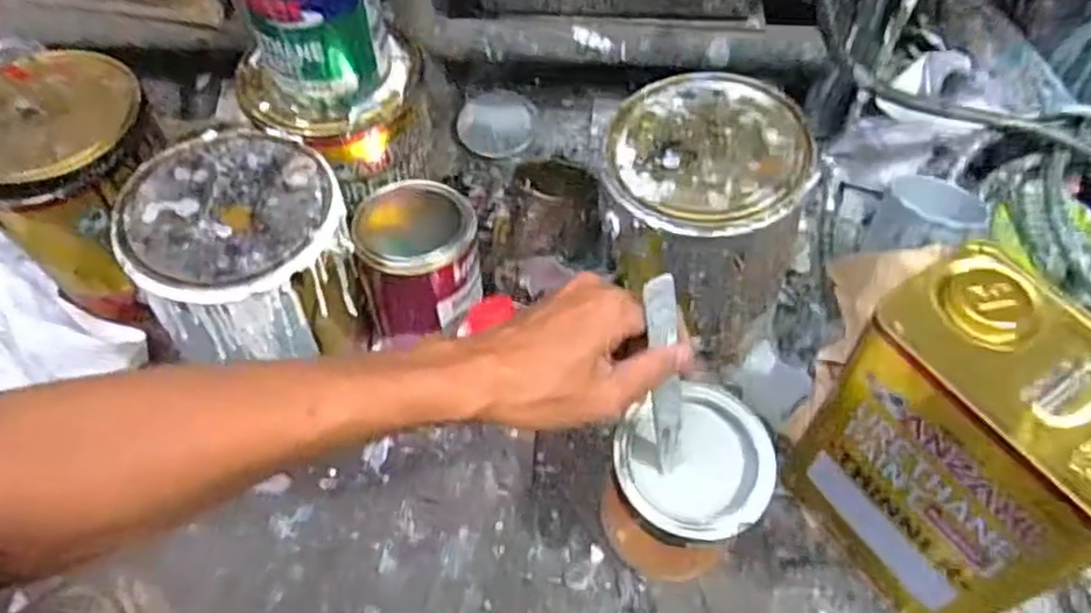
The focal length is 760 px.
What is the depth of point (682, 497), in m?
0.521
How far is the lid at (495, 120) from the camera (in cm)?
90.4
